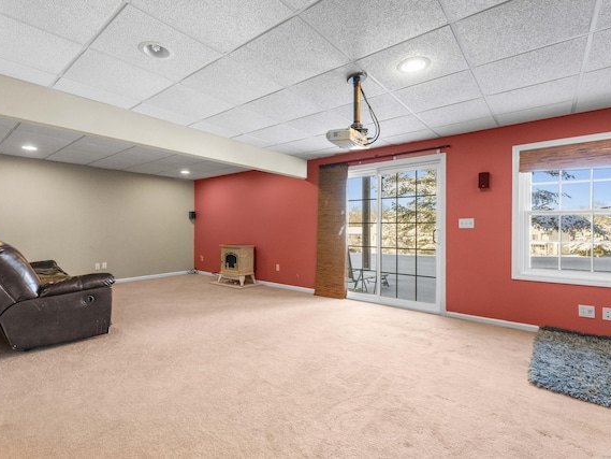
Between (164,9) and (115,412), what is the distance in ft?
8.16

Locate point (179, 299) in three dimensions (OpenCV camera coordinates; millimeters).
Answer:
(-2079, 1151, 5083)

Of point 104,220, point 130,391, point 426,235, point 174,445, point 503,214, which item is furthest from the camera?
point 104,220

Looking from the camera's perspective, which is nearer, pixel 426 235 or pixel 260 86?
pixel 260 86

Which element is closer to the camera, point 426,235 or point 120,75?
point 120,75

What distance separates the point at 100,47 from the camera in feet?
7.11

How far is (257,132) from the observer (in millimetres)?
4123

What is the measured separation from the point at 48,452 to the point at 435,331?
3.53 metres

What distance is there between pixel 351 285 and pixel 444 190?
2.27 metres

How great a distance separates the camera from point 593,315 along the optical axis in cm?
342

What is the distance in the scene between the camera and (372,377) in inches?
98.7

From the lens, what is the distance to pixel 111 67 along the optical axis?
96.0 inches

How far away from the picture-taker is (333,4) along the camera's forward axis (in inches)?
70.0

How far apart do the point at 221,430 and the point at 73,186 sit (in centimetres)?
615

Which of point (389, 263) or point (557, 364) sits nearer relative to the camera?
point (557, 364)

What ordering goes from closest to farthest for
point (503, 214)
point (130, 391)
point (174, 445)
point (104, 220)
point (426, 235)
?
point (174, 445) → point (130, 391) → point (503, 214) → point (426, 235) → point (104, 220)

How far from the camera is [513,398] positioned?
7.37ft

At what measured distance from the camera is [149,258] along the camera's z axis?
7111 mm

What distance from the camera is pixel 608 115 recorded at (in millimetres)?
3340

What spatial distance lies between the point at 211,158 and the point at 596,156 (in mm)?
4452

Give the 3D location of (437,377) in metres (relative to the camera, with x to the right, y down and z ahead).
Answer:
(1.06, 1.19, 2.53)

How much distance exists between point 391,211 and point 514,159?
1718mm

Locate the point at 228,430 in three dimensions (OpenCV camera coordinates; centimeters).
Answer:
(-46, 118, 182)
